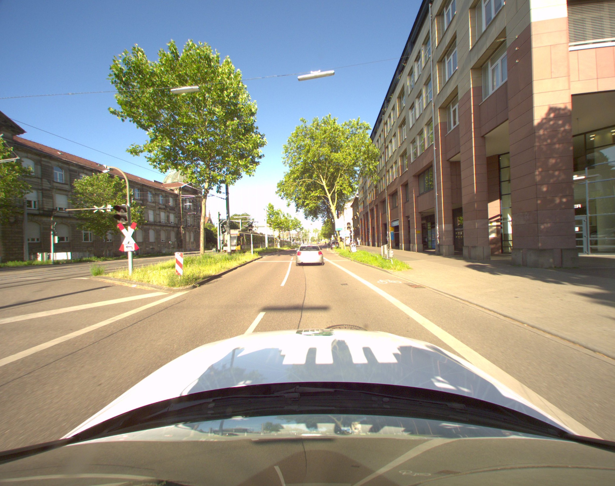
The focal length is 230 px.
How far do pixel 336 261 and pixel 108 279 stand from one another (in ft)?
41.6

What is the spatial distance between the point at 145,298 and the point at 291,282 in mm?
4607

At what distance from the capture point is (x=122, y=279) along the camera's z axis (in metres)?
9.28

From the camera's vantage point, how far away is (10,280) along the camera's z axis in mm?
10489

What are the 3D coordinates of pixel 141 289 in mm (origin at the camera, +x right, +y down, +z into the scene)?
(-5772, 1599, 7802)

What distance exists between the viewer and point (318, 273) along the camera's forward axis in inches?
442

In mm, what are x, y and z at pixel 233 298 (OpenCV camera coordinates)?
(-2205, 1578, 6505)

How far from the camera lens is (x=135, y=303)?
236 inches

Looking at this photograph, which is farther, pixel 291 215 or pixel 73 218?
pixel 291 215

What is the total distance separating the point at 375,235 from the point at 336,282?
113 feet

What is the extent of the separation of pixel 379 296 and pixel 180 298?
5.61m

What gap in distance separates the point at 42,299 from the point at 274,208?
3631 cm

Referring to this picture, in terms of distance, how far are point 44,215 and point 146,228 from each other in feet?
59.4

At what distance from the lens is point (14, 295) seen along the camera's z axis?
23.4ft

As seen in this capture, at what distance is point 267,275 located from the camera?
35.7 ft

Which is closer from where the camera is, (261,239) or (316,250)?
(316,250)

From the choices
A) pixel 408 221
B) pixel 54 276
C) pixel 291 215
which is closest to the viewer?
pixel 54 276

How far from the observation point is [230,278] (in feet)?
32.0

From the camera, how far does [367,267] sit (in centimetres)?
1319

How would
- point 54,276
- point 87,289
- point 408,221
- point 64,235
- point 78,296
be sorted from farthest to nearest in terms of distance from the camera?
point 64,235
point 408,221
point 54,276
point 87,289
point 78,296

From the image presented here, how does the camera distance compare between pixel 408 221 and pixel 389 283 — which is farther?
pixel 408 221

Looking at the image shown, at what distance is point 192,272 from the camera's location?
369 inches

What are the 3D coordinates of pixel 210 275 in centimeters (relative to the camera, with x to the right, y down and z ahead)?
(-433, 143, 983)
